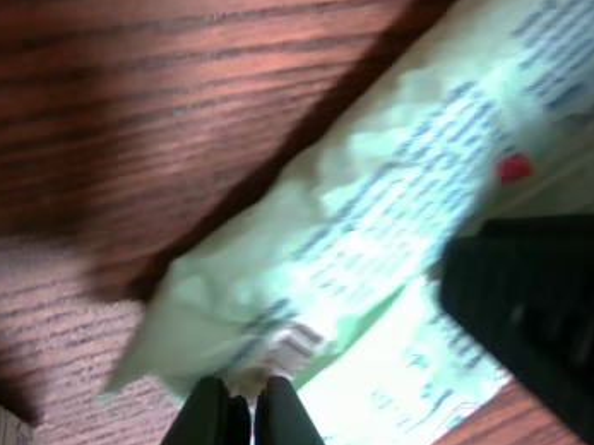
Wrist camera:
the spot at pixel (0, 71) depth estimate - 8.3 cm.
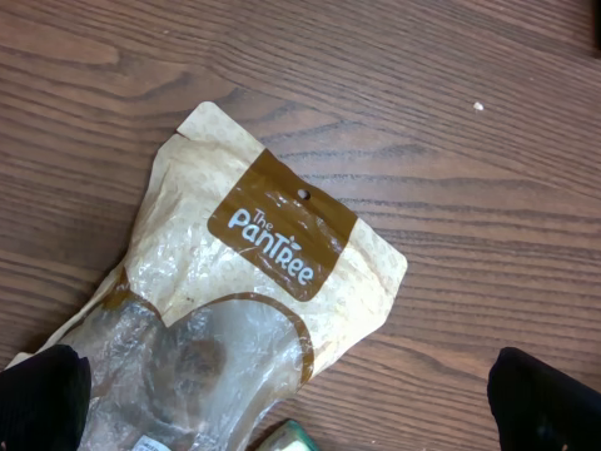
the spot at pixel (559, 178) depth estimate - 27.6 cm.
